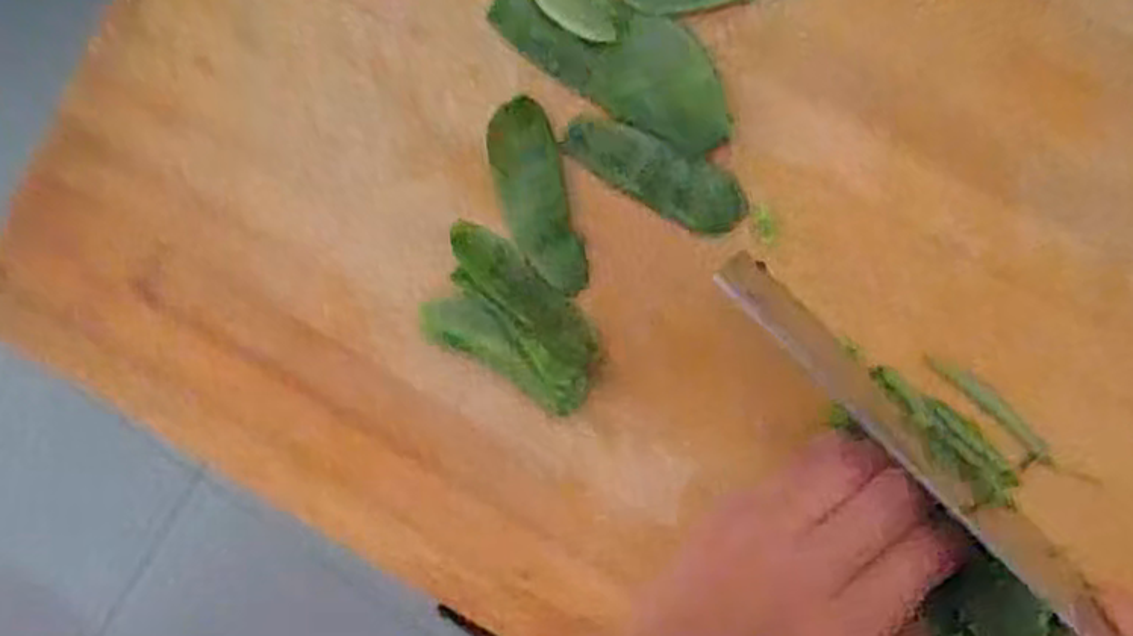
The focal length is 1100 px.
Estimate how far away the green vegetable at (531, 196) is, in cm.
38.5
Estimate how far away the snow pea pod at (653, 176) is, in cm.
37.9
